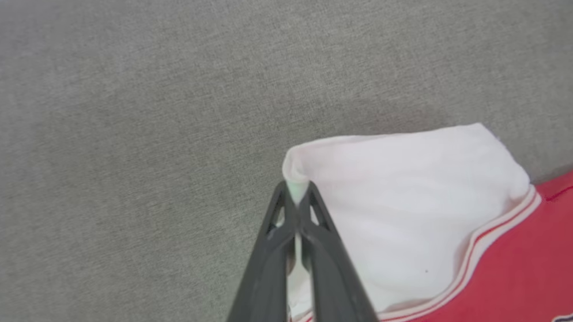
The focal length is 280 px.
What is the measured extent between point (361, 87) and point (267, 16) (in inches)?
3.20

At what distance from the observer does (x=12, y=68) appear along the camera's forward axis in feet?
0.59

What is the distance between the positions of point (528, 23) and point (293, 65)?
193 mm

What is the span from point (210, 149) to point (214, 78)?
47mm

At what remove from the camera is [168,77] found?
18.3 centimetres

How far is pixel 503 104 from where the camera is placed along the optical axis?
19.5 cm

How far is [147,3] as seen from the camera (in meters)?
0.19

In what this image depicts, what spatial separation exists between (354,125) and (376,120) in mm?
15

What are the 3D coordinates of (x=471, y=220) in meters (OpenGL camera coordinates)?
(0.118, -0.038, -0.176)

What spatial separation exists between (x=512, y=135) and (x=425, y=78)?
7.7 cm

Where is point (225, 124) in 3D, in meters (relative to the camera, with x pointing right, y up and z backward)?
(-0.039, 0.024, -0.182)

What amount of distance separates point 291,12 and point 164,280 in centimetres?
19.3

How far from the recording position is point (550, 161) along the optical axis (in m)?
0.20

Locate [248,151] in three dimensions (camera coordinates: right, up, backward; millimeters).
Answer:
(-24, 6, -182)

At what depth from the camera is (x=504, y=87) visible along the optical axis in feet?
0.64

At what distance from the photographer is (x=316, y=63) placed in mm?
188

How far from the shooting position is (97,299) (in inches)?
6.99

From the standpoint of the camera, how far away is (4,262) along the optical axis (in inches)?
6.98
